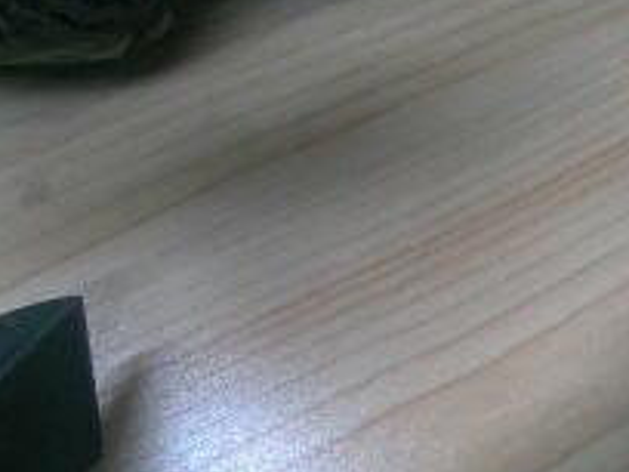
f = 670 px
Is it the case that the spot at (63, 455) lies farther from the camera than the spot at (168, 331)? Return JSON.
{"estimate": false}
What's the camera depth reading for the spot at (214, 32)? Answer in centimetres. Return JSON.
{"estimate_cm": 13.8}
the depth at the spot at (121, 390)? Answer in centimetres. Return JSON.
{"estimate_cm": 10.3}
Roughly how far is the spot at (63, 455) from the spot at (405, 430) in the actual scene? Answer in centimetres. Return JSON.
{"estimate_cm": 4.7}
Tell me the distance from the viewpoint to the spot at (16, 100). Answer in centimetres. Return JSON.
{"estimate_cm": 13.1}
